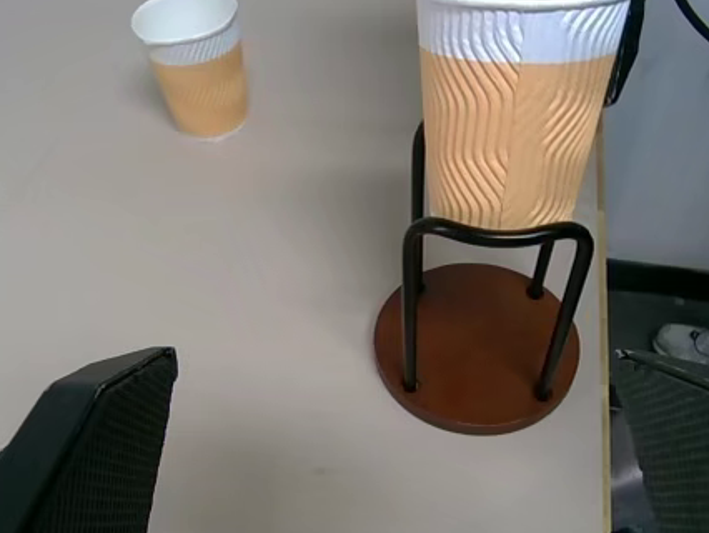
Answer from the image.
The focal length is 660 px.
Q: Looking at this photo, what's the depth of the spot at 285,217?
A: 420 mm
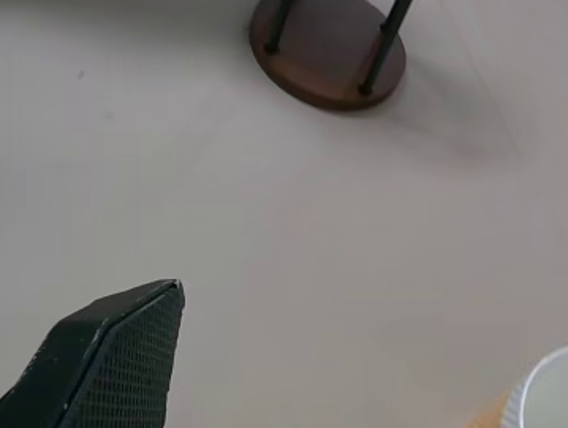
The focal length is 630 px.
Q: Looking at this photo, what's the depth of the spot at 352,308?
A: 326 mm
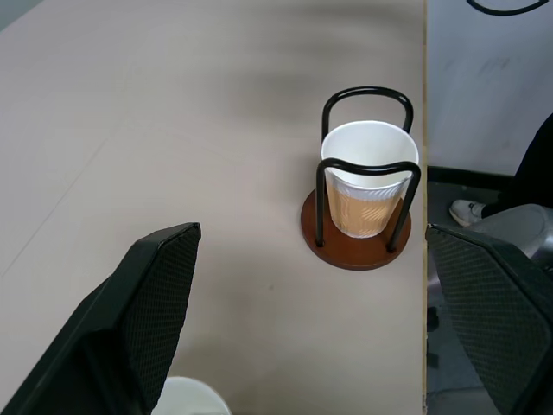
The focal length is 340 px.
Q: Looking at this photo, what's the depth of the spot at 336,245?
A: 313 mm
